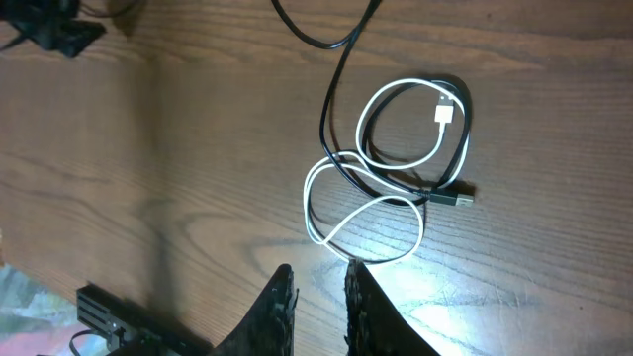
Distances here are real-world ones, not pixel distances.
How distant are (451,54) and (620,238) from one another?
0.182 m

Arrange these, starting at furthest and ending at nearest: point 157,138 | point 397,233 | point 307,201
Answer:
point 157,138, point 307,201, point 397,233

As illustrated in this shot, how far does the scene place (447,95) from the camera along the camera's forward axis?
0.263 metres

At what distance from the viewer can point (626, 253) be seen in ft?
0.740

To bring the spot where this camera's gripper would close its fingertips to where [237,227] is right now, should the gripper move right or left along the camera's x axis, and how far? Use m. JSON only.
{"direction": "left", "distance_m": 0.092}

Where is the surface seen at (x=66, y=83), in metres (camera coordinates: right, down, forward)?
(-0.410, -0.154, 0.528)

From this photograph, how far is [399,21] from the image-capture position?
0.277 m

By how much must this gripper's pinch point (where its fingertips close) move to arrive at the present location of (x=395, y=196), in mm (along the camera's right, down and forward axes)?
(74, -17, 195)

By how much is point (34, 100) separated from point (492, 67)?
0.737 metres

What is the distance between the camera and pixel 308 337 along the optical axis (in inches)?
14.25

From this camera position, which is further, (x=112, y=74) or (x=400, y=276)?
(x=112, y=74)

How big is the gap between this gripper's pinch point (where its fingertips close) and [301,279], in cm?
27.4

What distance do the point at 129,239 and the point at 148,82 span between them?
0.801ft

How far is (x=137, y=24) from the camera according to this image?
43.1cm

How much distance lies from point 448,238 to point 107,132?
501 millimetres

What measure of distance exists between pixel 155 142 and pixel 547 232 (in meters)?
0.454

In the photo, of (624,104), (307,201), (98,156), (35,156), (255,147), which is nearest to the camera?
(624,104)

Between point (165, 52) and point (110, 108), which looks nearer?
point (165, 52)

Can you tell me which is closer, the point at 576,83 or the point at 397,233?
the point at 576,83

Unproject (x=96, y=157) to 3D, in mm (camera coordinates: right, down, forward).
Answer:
(-349, -30, 512)

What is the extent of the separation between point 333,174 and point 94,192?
0.435 meters

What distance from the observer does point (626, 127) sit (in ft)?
0.713

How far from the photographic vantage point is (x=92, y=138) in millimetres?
512

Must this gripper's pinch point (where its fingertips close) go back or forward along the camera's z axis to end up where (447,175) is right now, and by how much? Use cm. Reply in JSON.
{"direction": "forward", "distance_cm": 17.7}

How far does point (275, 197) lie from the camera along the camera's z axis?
360 millimetres

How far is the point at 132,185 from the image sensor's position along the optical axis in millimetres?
478

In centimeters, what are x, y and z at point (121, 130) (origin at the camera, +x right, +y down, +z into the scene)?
(-28.6, -6.9, 47.4)
